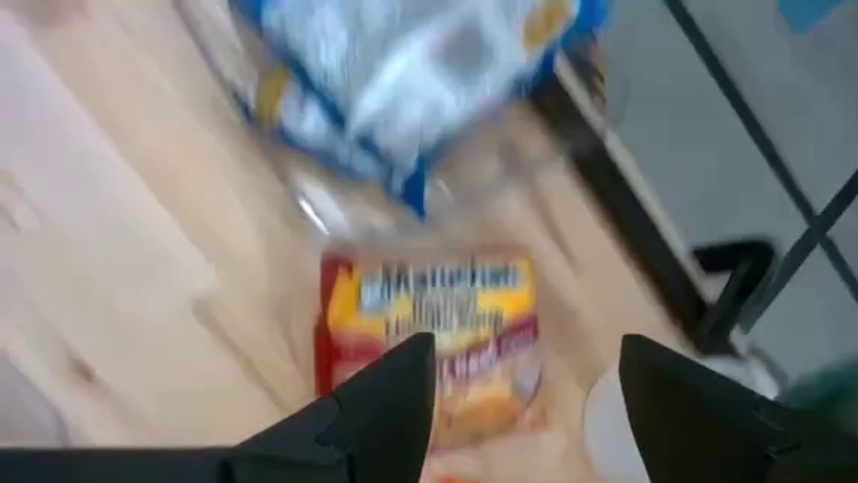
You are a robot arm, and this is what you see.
1. How far is it from the fingertips to the blue-and-white noodle packet? Report lengths in cm.
15.7
